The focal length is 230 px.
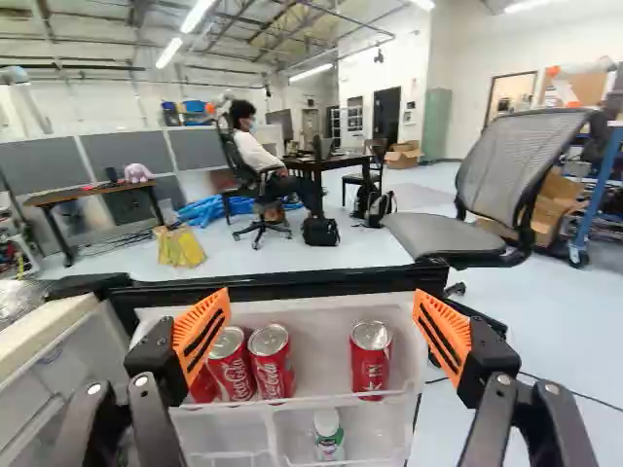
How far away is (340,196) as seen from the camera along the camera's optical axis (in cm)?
414.6

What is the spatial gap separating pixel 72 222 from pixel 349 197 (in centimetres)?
352.9

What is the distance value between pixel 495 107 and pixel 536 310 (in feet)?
19.816

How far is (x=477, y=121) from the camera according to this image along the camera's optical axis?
5668 millimetres

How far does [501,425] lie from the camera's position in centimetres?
8.5

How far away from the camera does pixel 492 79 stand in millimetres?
5195

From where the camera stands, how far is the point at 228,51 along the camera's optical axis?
6.224 metres

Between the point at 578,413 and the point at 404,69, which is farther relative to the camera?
the point at 404,69

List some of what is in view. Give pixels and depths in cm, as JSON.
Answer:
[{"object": "lone can", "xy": [371, 361], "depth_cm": 29.5}]

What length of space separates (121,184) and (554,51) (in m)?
7.617

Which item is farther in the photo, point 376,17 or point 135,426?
point 376,17

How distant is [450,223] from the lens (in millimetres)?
1158

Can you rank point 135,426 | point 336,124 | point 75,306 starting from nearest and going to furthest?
1. point 135,426
2. point 75,306
3. point 336,124

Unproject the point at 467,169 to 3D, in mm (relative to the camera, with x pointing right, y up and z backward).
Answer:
(772, 383, -1216)

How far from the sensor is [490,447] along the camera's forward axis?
79mm

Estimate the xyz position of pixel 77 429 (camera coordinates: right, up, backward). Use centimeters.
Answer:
(-9.1, -7.0, -8.2)

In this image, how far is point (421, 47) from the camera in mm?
5384

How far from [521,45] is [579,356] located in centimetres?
656.9
